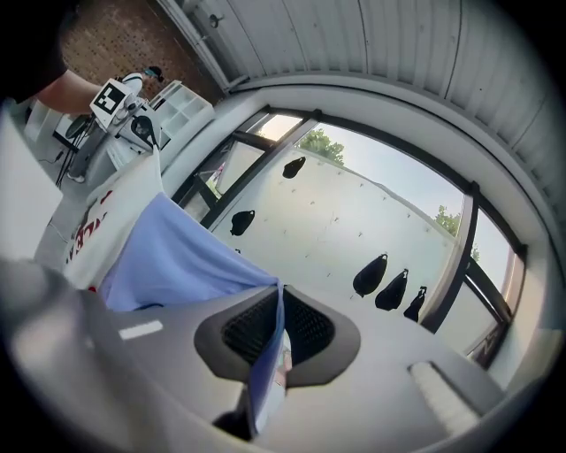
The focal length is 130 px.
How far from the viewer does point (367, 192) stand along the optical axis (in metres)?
0.846

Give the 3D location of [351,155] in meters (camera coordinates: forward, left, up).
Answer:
(1.002, -0.584, 0.554)

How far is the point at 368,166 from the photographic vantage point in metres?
0.914

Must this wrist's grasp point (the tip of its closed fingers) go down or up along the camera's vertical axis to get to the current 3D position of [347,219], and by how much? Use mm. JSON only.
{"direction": "up", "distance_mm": 56}

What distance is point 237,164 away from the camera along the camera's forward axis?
150.2 centimetres

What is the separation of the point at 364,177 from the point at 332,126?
0.743 m

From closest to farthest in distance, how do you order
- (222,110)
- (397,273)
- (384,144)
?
(397,273) < (384,144) < (222,110)

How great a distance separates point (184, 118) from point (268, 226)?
1874 mm

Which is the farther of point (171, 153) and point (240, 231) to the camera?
point (171, 153)

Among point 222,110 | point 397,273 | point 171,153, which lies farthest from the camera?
point 222,110

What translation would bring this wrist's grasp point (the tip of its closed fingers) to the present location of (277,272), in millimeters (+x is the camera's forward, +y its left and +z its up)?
(747, 30, -297)

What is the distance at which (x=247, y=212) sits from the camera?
1.118 meters

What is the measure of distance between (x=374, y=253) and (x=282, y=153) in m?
1.156

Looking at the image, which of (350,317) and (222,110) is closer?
(350,317)

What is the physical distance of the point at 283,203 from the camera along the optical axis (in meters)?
1.035

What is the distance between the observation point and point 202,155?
1.565 metres

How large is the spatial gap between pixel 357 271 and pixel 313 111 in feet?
5.321

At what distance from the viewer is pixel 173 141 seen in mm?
1259

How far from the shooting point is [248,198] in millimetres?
1176

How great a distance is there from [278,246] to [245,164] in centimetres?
105.6

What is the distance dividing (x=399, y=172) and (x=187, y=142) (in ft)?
7.985

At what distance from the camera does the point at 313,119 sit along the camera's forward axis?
4.046 feet

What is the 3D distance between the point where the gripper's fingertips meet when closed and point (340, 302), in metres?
0.781

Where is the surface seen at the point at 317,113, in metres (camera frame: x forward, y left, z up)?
(1.224, -0.387, 1.178)

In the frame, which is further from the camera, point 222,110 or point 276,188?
point 222,110

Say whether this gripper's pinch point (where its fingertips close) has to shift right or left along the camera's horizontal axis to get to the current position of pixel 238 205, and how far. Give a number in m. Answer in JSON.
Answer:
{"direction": "left", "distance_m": 0.400}

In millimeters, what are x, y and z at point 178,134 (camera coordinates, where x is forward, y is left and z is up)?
(1239, 1304, 1076)
